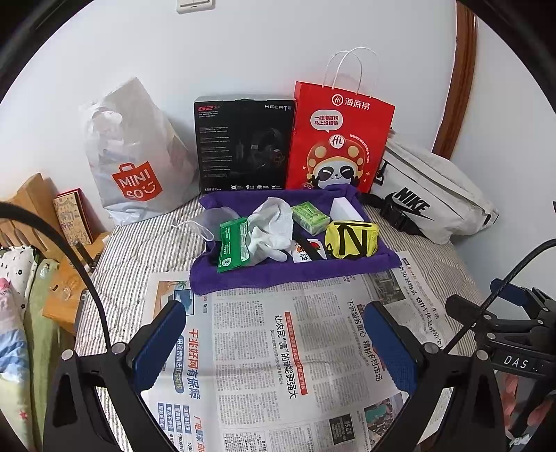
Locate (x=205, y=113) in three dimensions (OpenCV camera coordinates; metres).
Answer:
(-0.142, -0.262, 0.364)

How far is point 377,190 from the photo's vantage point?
0.518 meters

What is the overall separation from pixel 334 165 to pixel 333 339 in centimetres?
37.9

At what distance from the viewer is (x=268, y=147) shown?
44.3cm

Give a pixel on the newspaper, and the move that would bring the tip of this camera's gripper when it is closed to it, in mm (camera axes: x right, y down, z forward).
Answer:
(278, 347), offset (5, 117, 148)

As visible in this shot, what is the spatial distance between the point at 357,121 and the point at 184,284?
0.488m

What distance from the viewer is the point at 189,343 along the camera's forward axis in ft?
0.883

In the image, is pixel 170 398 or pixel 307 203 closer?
pixel 170 398

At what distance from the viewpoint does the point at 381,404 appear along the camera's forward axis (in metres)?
0.206

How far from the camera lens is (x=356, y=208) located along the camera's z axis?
0.468 metres

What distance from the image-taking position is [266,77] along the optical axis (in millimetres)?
392

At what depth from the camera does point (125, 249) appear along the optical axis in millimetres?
374

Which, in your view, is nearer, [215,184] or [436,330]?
[436,330]

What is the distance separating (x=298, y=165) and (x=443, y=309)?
0.457 metres

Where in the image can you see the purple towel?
(278, 274)

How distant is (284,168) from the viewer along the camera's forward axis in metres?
0.487

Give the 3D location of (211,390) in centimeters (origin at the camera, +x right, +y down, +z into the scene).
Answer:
(-8.4, 19.7, 22.3)

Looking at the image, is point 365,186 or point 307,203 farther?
point 365,186

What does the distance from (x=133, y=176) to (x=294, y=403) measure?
457mm
